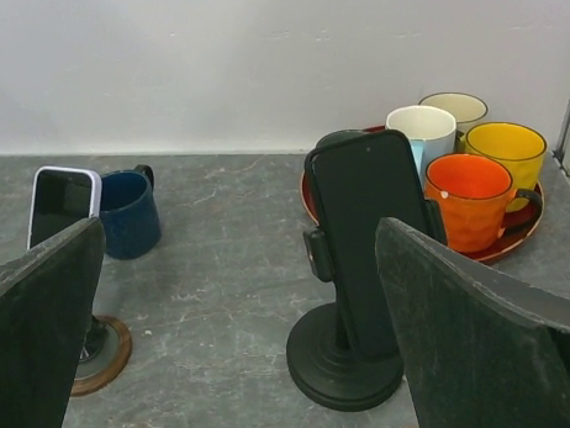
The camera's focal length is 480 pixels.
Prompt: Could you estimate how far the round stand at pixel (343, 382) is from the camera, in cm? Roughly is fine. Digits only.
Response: 43

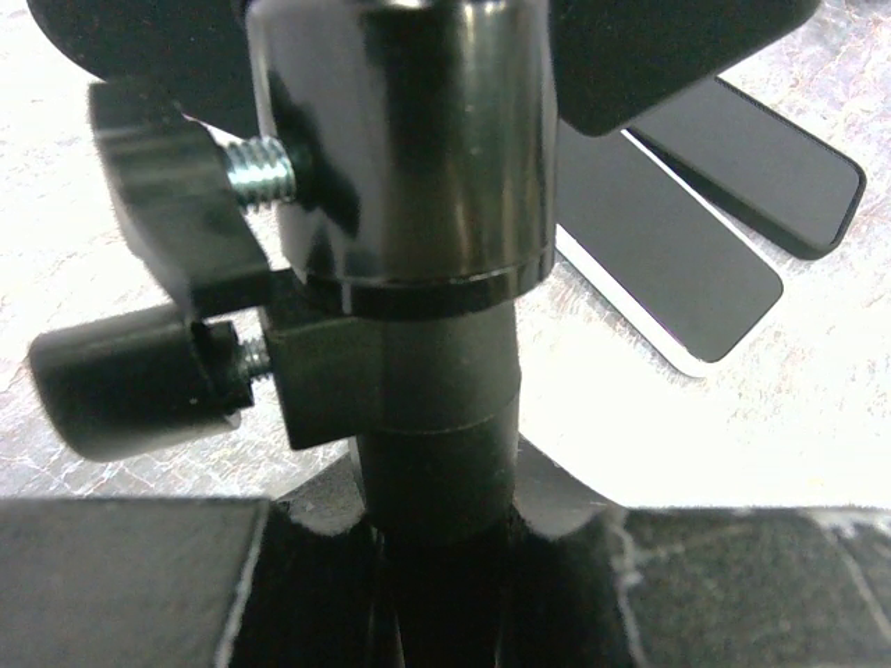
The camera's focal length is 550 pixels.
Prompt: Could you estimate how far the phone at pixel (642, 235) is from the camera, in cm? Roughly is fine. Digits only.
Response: 25

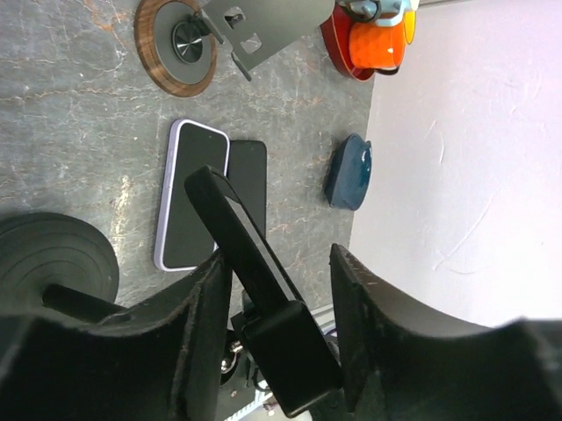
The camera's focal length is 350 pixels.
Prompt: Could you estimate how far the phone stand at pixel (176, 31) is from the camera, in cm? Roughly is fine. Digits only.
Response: 31

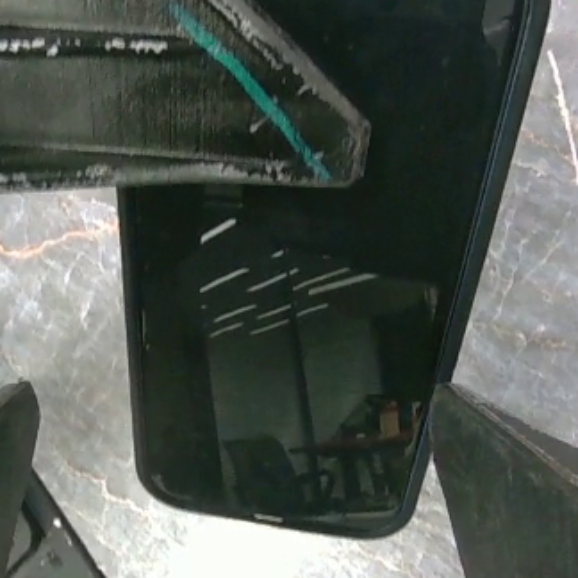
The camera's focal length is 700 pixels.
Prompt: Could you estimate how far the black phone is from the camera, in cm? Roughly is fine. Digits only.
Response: 15

